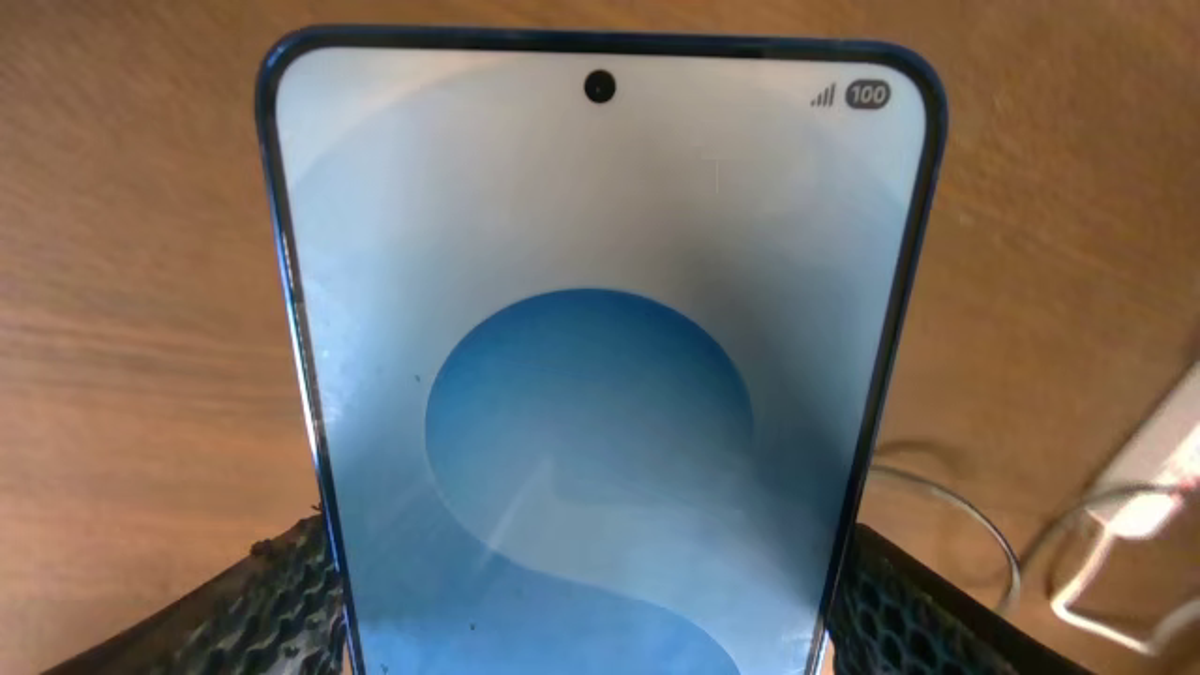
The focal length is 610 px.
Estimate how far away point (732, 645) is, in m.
0.09
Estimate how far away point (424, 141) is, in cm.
6.7
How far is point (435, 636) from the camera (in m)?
0.09
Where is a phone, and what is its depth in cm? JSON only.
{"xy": [602, 216], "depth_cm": 6.8}
